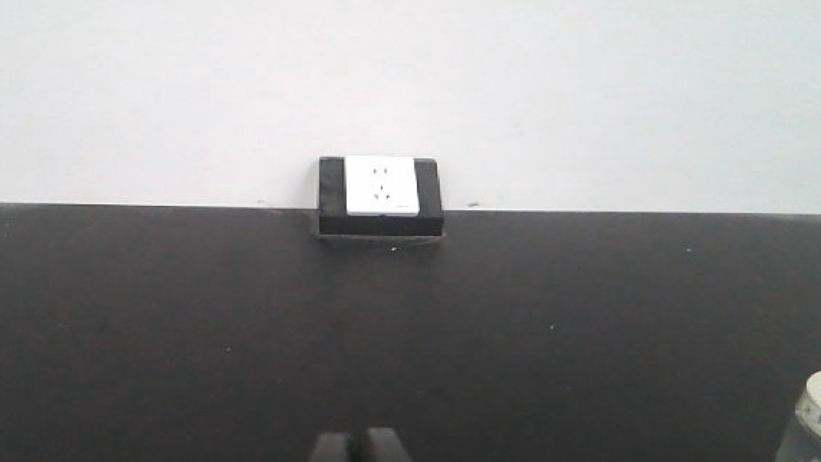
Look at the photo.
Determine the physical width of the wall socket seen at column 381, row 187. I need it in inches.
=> 3.4 inches
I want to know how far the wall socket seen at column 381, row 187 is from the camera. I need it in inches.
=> 33.0 inches
